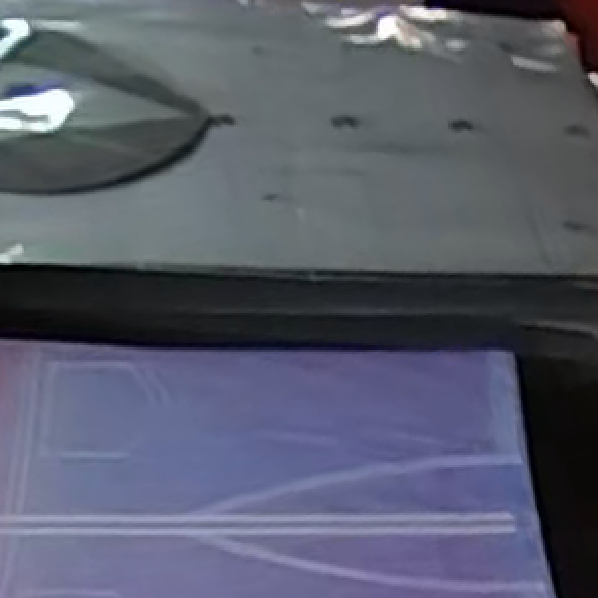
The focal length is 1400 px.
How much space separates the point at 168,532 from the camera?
632mm

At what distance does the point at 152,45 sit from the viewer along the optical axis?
84.8cm

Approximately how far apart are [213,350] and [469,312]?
135 millimetres

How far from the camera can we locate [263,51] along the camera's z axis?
86.6cm

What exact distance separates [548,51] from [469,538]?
0.40 metres

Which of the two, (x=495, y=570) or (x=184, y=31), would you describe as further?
(x=184, y=31)

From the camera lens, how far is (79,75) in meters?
0.83

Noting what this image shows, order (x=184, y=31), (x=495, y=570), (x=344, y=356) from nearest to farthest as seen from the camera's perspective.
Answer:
(x=495, y=570), (x=344, y=356), (x=184, y=31)

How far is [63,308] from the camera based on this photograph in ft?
2.35

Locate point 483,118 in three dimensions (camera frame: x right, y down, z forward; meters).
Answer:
(0.110, -0.107, 0.827)

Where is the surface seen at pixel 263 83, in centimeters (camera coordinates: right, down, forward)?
(-2.1, -12.8, 83.5)

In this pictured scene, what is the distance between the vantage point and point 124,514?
640mm

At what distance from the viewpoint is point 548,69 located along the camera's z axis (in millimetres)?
889

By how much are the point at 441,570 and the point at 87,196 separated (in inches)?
10.96

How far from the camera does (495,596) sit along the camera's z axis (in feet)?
1.98

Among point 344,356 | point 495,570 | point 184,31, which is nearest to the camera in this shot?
point 495,570

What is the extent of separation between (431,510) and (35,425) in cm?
19.4

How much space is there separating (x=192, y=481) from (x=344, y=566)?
3.33 inches

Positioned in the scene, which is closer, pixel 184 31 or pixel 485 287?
pixel 485 287

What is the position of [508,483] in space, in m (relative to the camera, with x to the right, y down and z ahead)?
(0.098, 0.087, 0.652)

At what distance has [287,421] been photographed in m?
0.68

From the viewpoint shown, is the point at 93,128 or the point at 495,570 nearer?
the point at 495,570

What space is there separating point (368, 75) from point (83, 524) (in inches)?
14.09
